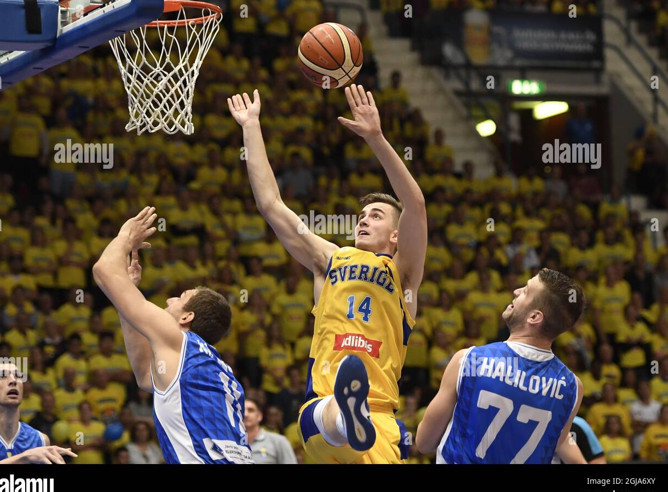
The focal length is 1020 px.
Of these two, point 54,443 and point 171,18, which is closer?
point 54,443

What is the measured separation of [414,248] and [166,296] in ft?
17.8

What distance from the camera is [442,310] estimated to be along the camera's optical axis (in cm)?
1099

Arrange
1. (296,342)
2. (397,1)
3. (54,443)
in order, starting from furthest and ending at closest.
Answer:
(397,1) > (296,342) > (54,443)

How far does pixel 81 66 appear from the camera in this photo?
11.6 metres

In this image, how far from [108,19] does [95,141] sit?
6.25 meters

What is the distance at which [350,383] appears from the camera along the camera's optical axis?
408cm

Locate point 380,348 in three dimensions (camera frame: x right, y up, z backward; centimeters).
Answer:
(22, -49, -484)

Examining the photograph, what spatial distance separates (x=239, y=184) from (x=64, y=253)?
227 cm

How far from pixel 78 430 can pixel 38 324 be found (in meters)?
1.38

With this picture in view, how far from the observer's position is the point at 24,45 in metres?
5.22

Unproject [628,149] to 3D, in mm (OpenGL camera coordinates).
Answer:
(4371, 1435, -15233)

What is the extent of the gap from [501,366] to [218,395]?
3.96 ft

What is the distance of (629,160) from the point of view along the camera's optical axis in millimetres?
15295

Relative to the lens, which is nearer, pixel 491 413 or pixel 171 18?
pixel 491 413

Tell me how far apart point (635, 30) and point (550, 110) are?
6.76 feet

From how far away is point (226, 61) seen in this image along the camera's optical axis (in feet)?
40.8

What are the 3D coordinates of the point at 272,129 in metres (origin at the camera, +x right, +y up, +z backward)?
(-0.72, 1.38, -12.13)

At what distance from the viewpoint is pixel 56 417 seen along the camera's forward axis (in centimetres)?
873

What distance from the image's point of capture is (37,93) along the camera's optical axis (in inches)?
447

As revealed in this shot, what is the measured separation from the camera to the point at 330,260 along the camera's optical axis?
5105mm
